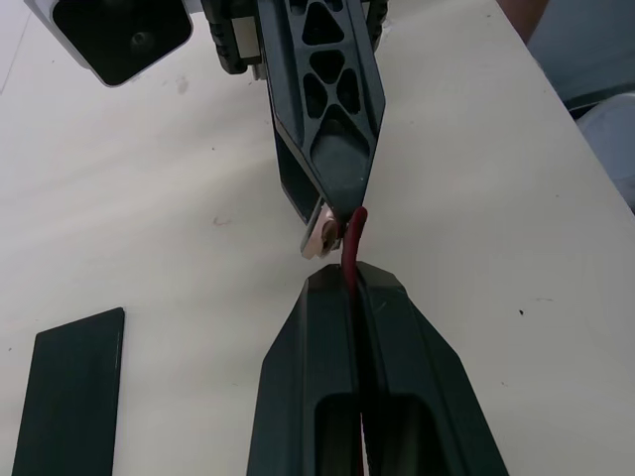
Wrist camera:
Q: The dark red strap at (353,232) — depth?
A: 0.092 m
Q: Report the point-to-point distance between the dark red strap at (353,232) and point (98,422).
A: 0.162 m
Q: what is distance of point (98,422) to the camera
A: 0.176 m
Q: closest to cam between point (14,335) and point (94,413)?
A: Point (94,413)
